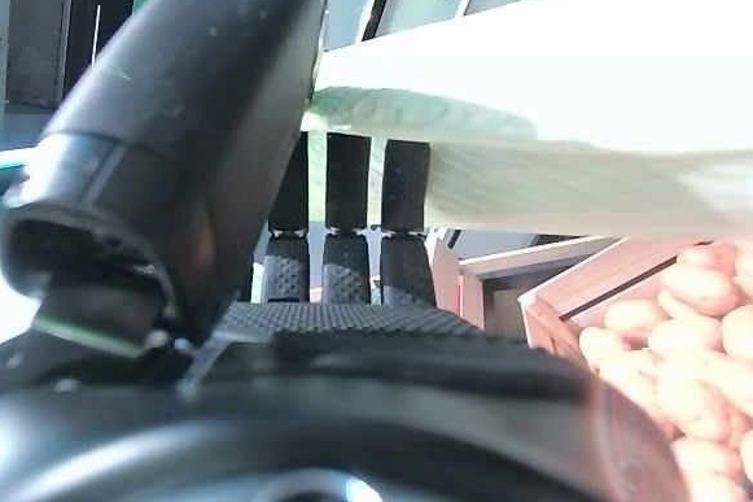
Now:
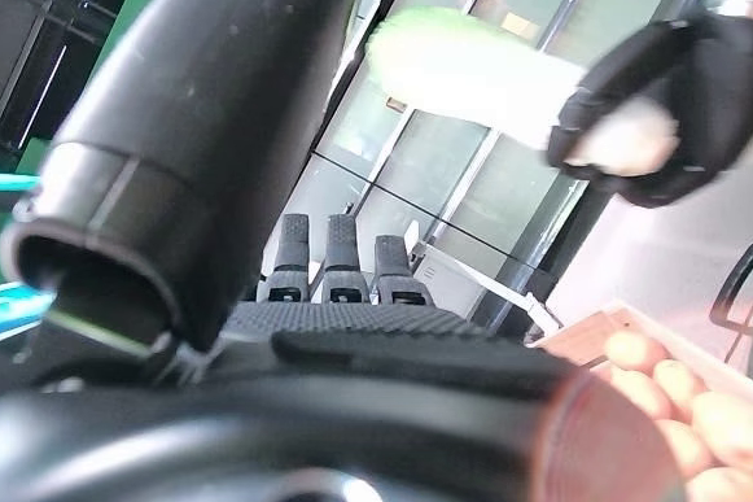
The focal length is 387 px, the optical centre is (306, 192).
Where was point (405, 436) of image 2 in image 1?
on the gripper
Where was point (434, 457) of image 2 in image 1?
on the gripper
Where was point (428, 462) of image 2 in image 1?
on the gripper
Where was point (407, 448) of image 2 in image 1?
on the gripper
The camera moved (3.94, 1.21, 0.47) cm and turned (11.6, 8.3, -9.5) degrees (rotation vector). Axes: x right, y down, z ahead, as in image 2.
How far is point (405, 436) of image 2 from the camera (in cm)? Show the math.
Same point in image 1: it moves with the camera, so can't triangulate
Estimated depth ~ 4.7 cm
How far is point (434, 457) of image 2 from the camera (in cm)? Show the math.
Same point in image 1: it moves with the camera, so can't triangulate
Estimated depth ~ 4.6 cm
